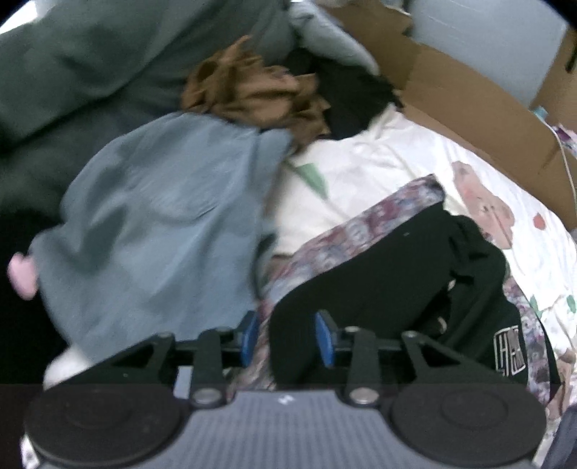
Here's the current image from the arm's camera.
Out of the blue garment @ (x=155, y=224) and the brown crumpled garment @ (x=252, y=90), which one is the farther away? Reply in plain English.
That's the brown crumpled garment.
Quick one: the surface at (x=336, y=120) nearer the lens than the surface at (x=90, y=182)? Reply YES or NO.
NO
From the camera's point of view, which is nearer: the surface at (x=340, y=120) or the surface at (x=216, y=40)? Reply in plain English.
I'd say the surface at (x=216, y=40).
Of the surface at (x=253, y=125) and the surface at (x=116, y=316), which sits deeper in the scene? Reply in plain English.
I'd go with the surface at (x=253, y=125).
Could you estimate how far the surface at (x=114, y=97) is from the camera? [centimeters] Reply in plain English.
Close to 29.6 cm.
